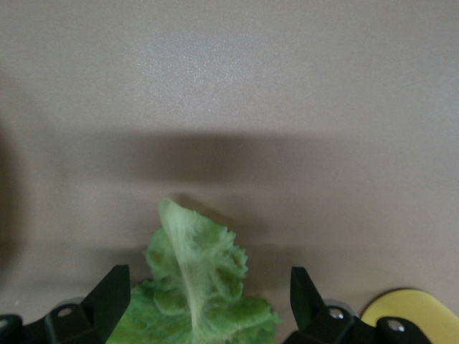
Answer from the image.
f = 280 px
the green lettuce leaf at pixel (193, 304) depth (from camera)	16.7cm.
distance camera to the yellow cylinder	18.2cm.
TCP correction for the yellow cylinder	Right by 13.2cm, then down by 3.0cm.
the green lettuce leaf left/right of gripper	Left.
